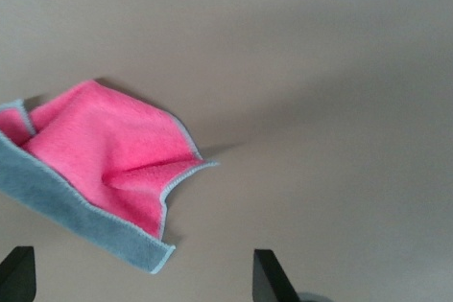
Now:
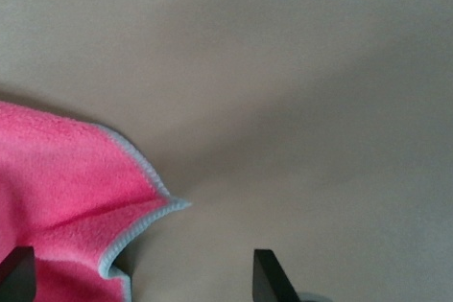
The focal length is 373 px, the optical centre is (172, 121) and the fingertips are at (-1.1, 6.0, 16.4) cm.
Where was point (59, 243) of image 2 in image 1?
[130, 180]
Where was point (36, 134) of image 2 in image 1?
[134, 112]
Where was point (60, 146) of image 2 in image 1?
[145, 121]
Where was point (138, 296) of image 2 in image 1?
[169, 224]
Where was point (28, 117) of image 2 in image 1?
[130, 102]
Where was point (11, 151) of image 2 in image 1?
[115, 120]
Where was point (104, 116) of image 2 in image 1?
[171, 107]
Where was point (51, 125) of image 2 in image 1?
[142, 108]
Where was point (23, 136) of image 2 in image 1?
[127, 113]
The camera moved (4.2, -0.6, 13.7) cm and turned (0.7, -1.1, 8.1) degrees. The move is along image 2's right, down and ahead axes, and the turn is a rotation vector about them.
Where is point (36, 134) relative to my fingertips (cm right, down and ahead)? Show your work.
In image 1: (134, 112)
Lens distortion: small
Corrected for the turn = (134, 112) rotated by (-0.7, 1.1, -8.1) degrees = (141, 121)
Shift in x = 141 - 36 = 105 px
Pixels from centre = 141 - 172 = -31 px
Depth = (focal length * move right - pixels from centre * move ahead) / shift = (373 * 4.2 - (-31) * 13.7) / 105 = (1566.6 - (-424.7)) / 105 = 1991.3 / 105 = 19.0 cm
Right of the camera = (x - centre x) * depth / focal length = (36 - 172) * 19.0 / 373 = -6.9 cm
Down from the camera = (y - centre y) * depth / focal length = (134 - 121) * 19.0 / 373 = 0.7 cm
From the fingertips = (right, down, depth) - fingertips = (-6.9, 0.7, 19.0) - (-1.1, 6.0, 16.4) = (-5.8, -5.3, 2.6) cm
Between the fingers? no
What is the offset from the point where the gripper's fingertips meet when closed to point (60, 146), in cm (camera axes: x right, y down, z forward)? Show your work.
In image 1: (145, 121)
Lens distortion: small
Corrected for the turn = (145, 121) rotated by (-0.7, 1.1, -8.1) degrees = (153, 129)
Shift in x = 153 - 60 = 93 px
Pixels from centre = 153 - 172 = -19 px
Depth = (focal length * move right - pixels from centre * move ahead) / shift = (373 * 4.2 - (-19) * 13.7) / 93 = (1566.6 - (-260.3)) / 93 = 1826.9 / 93 = 19.6 cm
Right of the camera = (x - centre x) * depth / focal length = (60 - 172) * 19.6 / 373 = -5.9 cm
Down from the camera = (y - centre y) * depth / focal length = (146 - 121) * 19.6 / 373 = 1.3 cm
From the fingertips = (right, down, depth) - fingertips = (-5.9, 1.3, 19.6) - (-1.1, 6.0, 16.4) = (-4.8, -4.7, 3.2) cm
Between the fingers? no
